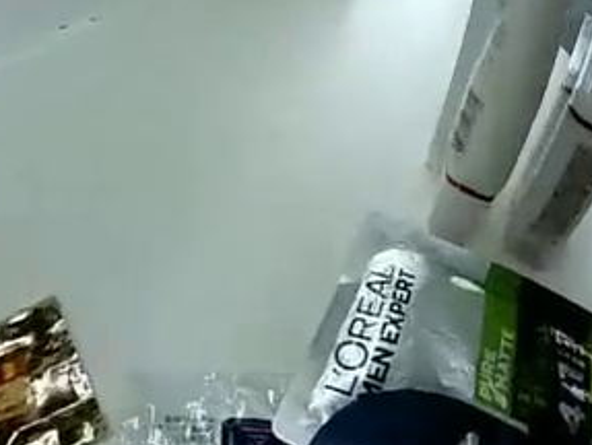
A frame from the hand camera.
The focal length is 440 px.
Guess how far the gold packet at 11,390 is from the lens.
Close to 12.0 cm.
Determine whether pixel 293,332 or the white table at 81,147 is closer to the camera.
The nearer one is pixel 293,332.
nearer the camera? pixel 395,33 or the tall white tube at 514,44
Going with the tall white tube at 514,44.
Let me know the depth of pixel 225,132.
Roughly 25.0 cm.
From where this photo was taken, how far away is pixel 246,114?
Roughly 26.9 cm.
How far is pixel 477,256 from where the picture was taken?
Depth: 20.0 cm.
